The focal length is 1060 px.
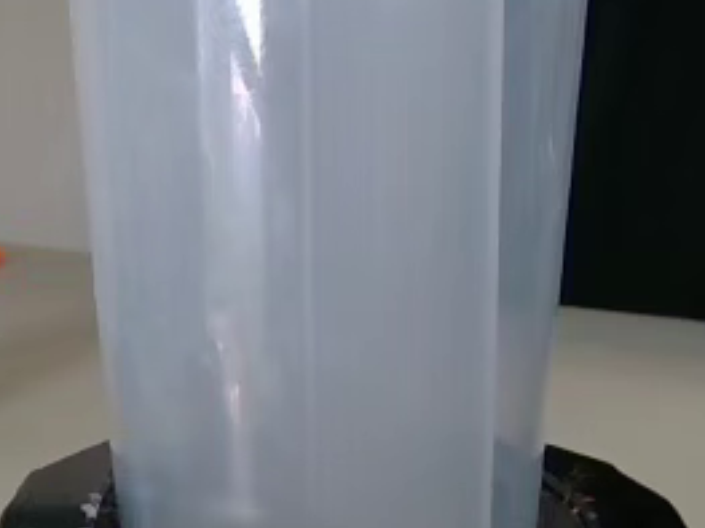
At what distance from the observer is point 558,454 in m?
0.086

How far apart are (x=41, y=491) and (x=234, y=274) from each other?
0.024m

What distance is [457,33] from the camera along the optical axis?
0.073m

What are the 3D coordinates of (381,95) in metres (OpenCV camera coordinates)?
(0.002, -0.011, 0.072)

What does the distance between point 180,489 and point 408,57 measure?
34 mm

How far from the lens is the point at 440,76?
0.238 feet

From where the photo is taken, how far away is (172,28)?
72mm

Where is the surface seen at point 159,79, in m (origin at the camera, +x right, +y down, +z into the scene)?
(-0.013, -0.013, 0.073)

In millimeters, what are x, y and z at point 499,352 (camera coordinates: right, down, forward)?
(10, 6, 76)

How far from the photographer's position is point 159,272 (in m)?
0.075

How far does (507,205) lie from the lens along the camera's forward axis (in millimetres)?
76

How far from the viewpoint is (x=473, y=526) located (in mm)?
77

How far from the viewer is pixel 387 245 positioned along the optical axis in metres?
0.072

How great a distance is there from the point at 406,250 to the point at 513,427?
16mm

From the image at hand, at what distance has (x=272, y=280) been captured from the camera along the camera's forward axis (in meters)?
0.072
